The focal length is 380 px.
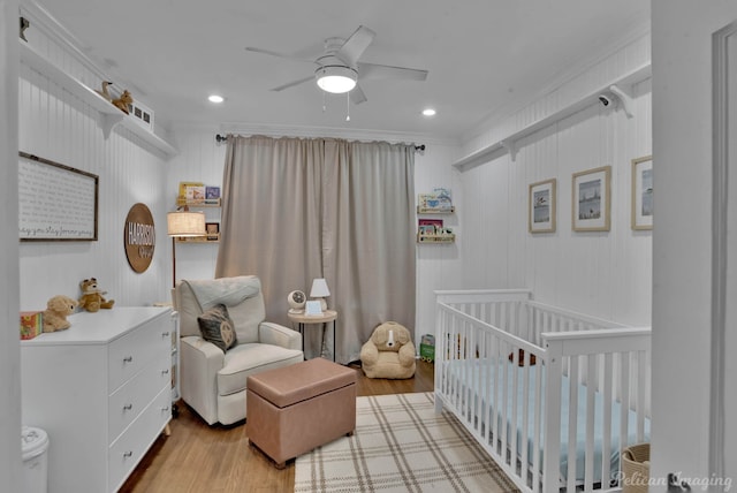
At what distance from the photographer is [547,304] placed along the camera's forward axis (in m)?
2.84

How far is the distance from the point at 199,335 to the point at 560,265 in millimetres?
2802

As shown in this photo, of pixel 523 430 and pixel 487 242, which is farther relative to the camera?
pixel 487 242

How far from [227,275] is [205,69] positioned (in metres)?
1.92

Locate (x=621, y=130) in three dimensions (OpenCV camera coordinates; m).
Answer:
(1.47, -0.67, 2.20)

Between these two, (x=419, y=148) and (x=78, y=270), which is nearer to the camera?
(x=78, y=270)

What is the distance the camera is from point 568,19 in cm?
201

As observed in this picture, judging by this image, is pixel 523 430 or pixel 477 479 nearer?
pixel 523 430

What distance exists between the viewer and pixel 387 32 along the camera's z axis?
7.04 feet

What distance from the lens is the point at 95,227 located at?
2473 millimetres

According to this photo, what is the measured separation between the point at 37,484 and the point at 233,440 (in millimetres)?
1092

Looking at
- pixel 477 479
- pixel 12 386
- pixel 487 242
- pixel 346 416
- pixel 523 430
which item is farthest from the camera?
pixel 487 242

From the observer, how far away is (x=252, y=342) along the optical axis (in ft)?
10.6

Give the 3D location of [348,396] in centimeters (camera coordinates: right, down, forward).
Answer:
(-13, 98, 247)

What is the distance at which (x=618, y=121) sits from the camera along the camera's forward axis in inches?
87.2

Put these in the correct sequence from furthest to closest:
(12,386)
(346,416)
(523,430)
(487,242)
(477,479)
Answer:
(487,242) > (346,416) > (477,479) > (523,430) > (12,386)

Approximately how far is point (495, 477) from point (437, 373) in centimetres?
82

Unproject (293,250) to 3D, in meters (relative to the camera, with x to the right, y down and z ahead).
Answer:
(-0.77, 0.04, 3.89)

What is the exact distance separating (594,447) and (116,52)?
3377 millimetres

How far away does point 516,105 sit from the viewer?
3.18 meters

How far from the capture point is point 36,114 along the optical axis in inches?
77.2

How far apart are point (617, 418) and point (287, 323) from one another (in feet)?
9.49

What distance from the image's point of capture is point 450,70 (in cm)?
264
